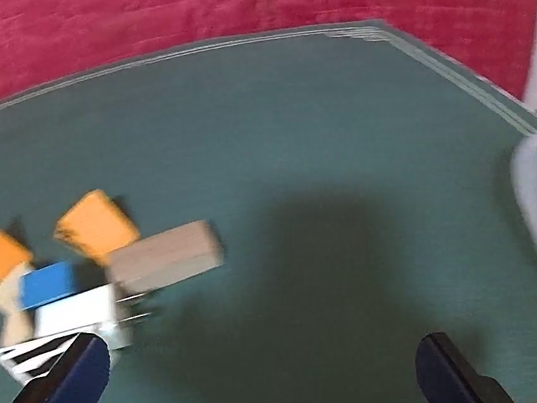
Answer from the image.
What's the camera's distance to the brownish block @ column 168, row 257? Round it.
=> 0.21 metres
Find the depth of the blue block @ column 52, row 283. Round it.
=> 0.18 metres
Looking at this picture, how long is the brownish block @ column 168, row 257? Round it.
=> 0.06 metres
